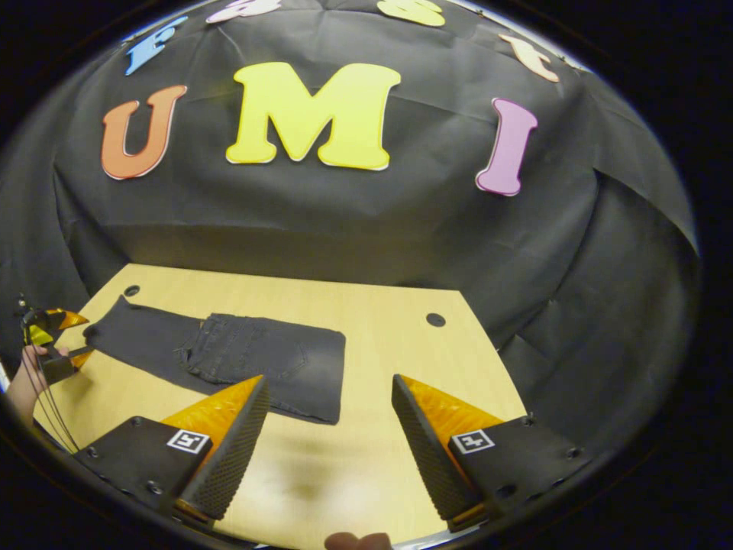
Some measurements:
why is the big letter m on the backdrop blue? the big m is actually yellow, not blue.
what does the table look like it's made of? it looks like light-coloured wood or a wood-look laminate.
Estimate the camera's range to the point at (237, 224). The image puts the point at (237, 224) at a depth of 496 mm.
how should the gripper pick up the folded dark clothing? pinch an edge and lift gently
